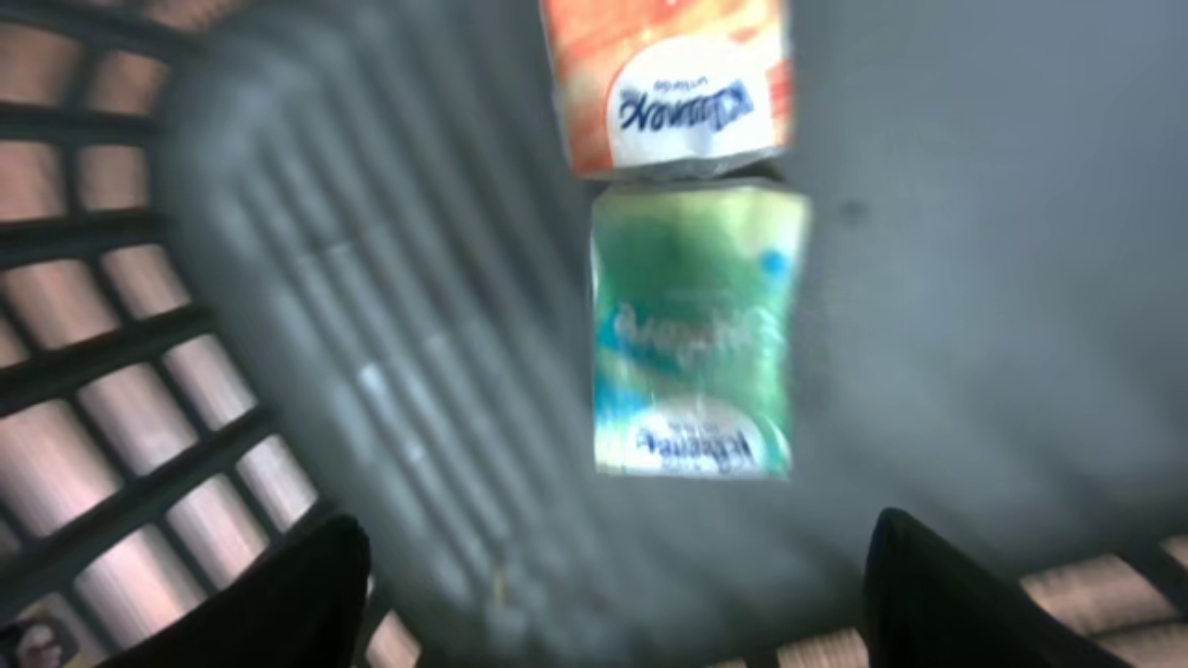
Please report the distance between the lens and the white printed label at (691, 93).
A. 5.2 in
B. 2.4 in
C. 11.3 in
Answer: A. 5.2 in
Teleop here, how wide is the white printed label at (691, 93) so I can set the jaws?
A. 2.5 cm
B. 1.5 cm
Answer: A. 2.5 cm
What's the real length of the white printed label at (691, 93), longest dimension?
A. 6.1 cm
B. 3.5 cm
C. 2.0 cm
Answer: B. 3.5 cm
